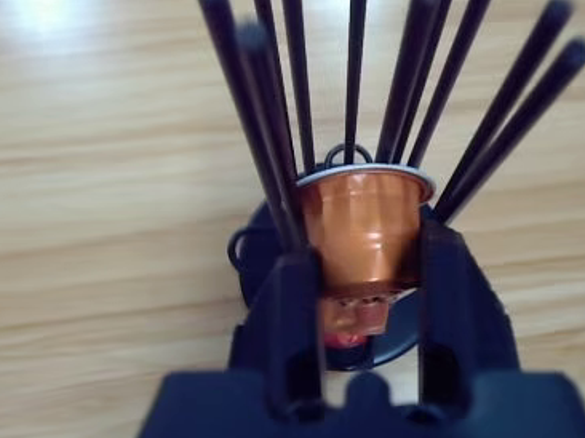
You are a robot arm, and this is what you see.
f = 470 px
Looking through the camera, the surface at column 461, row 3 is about 29.5 cm away.
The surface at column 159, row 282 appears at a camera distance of 25.5 cm.
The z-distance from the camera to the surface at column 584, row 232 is 24.4 cm.
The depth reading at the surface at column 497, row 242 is 24.7 cm.
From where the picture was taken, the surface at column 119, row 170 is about 27.6 cm away.
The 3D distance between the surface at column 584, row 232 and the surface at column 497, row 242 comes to 5.0 cm.
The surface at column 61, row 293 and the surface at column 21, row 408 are 5.7 cm apart.
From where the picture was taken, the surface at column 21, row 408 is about 24.1 cm away.
